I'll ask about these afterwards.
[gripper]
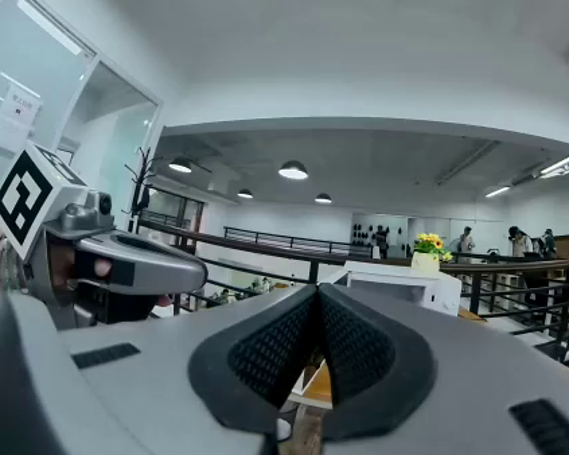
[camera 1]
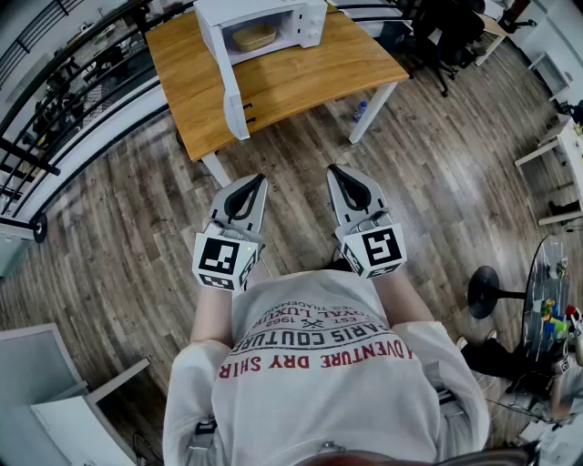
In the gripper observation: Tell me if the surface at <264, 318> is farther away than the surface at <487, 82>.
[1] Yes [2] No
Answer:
[2]
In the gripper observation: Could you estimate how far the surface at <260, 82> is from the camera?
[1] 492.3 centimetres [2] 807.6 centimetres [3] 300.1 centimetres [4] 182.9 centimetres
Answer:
[4]
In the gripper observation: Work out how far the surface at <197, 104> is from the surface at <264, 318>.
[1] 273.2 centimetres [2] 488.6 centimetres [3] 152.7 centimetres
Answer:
[1]
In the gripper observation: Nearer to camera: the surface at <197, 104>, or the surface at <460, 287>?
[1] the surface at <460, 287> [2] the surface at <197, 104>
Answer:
[1]
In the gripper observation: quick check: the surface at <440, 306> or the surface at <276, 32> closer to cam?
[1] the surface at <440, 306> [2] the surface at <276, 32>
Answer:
[1]
